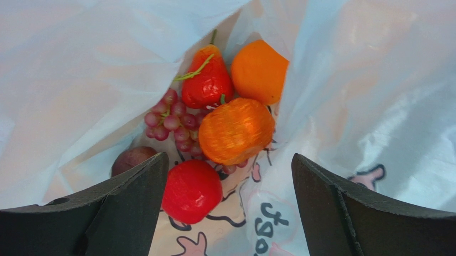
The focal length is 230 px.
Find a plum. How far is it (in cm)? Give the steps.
Position in the image: (132, 159)
Opposite edges: (111, 169), (150, 147)
Apparent size = sqrt((150 - 111)^2 + (169 - 147)^2) = 45 px
Real size ≈ 5.1 cm
Distance = focal length * real size / apparent size = 230 * 5.1 / 45 = 26.1 cm
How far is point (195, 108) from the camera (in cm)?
27.4
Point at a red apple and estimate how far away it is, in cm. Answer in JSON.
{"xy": [192, 190], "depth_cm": 25.8}
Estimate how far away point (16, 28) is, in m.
0.28
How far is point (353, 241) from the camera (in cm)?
7.4
